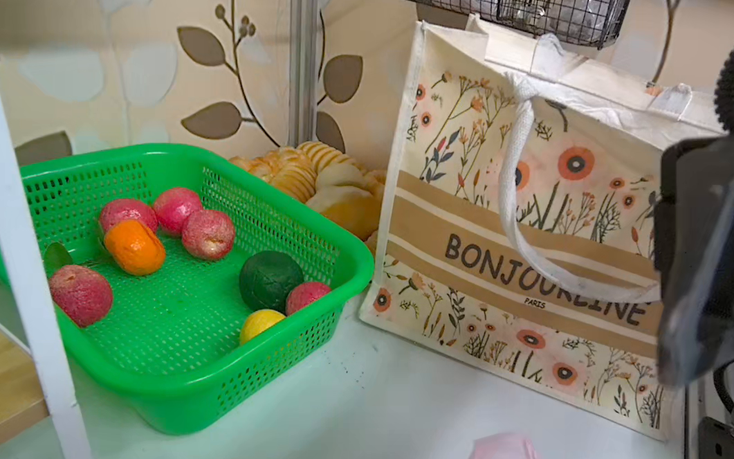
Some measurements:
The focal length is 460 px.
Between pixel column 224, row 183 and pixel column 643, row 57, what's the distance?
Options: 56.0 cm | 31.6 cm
56.0 cm
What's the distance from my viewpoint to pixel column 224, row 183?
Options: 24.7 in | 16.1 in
24.7 in
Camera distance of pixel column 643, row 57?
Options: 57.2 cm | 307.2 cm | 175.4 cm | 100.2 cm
57.2 cm
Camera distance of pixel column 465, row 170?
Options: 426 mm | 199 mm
426 mm
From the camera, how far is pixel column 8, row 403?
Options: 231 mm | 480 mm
231 mm
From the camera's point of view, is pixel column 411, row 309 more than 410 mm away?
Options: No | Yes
Yes
